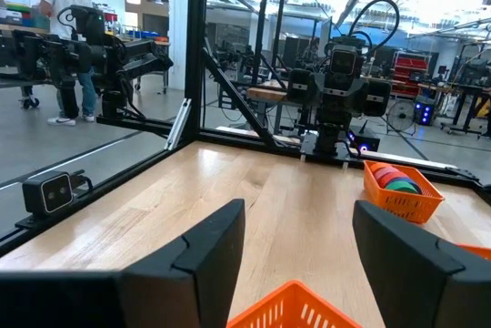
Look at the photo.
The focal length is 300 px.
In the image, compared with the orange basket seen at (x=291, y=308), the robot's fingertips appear higher.
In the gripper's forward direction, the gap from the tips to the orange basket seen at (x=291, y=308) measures 10cm.
